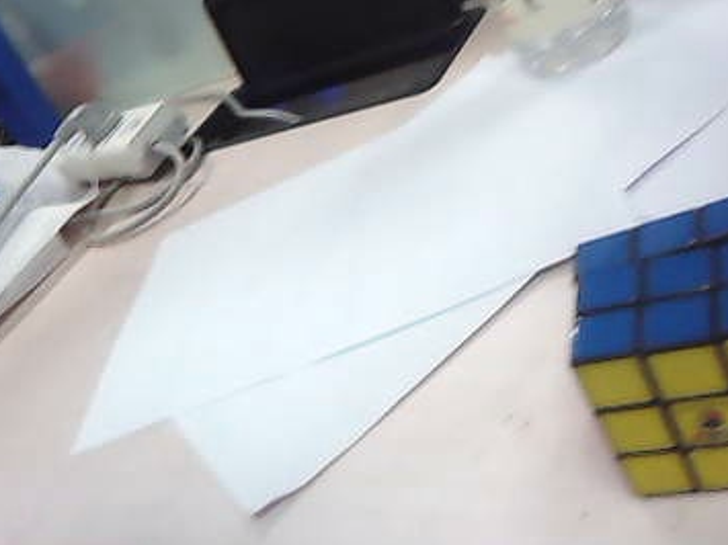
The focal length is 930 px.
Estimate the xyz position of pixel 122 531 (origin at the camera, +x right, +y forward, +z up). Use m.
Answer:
(-0.105, 0.402, -0.113)

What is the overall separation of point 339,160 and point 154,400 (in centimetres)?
20.8

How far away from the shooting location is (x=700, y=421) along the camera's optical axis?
261 millimetres

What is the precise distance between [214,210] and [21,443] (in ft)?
0.69

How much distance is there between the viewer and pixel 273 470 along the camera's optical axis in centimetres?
38.5

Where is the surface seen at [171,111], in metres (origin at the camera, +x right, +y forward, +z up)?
(-0.159, 0.756, 0.133)

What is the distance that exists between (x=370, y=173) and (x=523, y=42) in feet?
0.38

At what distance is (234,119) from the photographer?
777 mm

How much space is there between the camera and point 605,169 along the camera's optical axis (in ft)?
1.44

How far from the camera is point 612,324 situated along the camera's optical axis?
262 millimetres

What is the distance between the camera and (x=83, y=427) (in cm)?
49.2

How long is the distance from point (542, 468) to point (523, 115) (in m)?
0.26

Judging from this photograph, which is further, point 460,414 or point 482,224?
point 482,224

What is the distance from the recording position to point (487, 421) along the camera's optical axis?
34.9 centimetres

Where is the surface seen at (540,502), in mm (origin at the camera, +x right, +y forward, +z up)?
(56, 306, -74)

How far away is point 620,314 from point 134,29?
2.455ft

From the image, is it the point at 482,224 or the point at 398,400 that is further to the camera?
the point at 482,224

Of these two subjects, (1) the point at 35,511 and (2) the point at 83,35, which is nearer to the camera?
(1) the point at 35,511

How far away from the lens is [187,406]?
45.6 cm

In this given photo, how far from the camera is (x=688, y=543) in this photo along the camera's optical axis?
27.1 centimetres

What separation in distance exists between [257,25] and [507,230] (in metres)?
0.41

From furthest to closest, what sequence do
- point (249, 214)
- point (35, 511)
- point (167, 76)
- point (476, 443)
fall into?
1. point (167, 76)
2. point (249, 214)
3. point (35, 511)
4. point (476, 443)

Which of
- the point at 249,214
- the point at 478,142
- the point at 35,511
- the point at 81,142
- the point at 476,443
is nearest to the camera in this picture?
the point at 476,443
